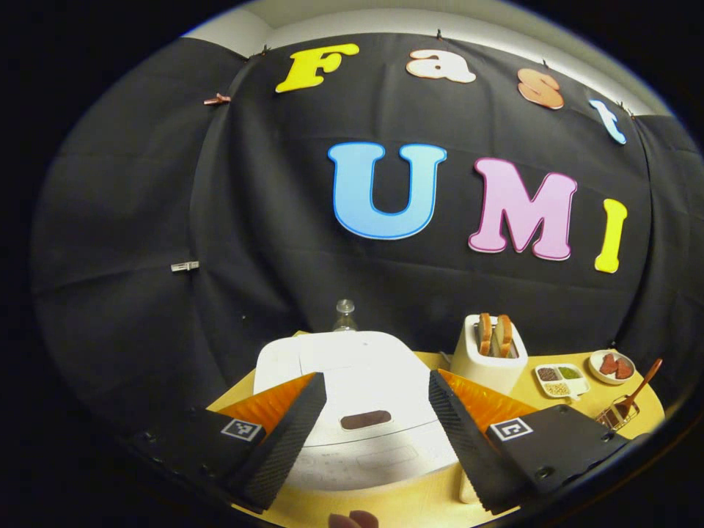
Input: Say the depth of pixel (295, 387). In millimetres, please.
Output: 122mm
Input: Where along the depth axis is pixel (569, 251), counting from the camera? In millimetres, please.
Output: 495mm
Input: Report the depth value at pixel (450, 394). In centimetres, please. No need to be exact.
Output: 10cm
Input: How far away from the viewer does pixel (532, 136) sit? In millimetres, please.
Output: 448mm
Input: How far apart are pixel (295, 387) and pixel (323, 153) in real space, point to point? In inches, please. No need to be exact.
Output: 26in
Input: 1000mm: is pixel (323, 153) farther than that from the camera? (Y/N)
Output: N
